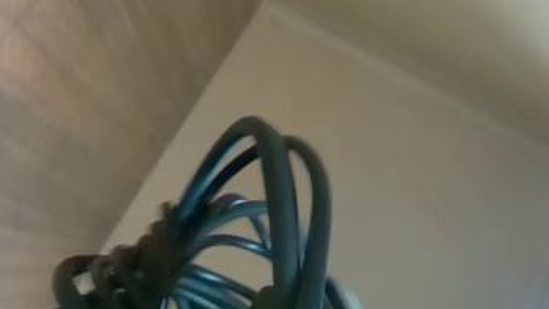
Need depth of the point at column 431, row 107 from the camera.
Its depth is about 878 millimeters.

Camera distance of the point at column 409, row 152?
Roughly 864 millimeters.

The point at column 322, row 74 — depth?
Its depth is about 896 millimeters.

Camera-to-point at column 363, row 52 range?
Roughly 893 millimeters.

